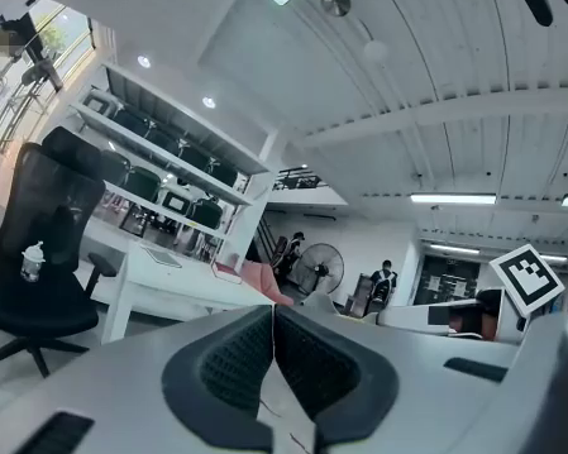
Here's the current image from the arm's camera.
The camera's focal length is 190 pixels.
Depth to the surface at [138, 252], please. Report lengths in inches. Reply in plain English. Along the camera's viewing axis, the surface at [138, 252] is 35.6 inches out.
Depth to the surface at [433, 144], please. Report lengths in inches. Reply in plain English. Along the camera's viewing axis, the surface at [433, 144] is 85.2 inches out.
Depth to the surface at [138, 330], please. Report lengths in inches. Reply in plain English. Along the camera's viewing axis, the surface at [138, 330] is 52.6 inches out.
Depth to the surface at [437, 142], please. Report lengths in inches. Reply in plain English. Along the camera's viewing axis, the surface at [437, 142] is 82.1 inches out.
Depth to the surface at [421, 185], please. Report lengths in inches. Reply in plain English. Along the camera's viewing axis, the surface at [421, 185] is 123.6 inches out.
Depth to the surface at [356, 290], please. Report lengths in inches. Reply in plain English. Along the camera's viewing axis, the surface at [356, 290] is 200.2 inches out.
